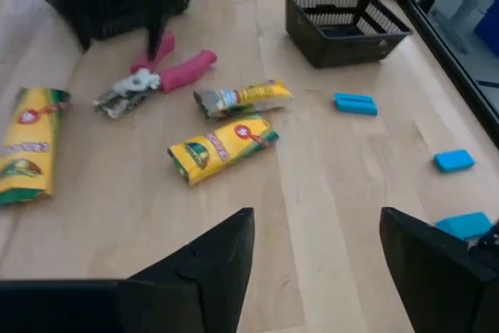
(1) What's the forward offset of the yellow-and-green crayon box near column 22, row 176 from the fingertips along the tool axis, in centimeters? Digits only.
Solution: 8.7
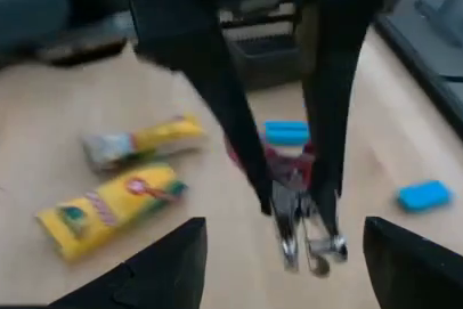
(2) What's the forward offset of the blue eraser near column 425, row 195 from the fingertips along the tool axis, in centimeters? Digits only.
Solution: 19.8
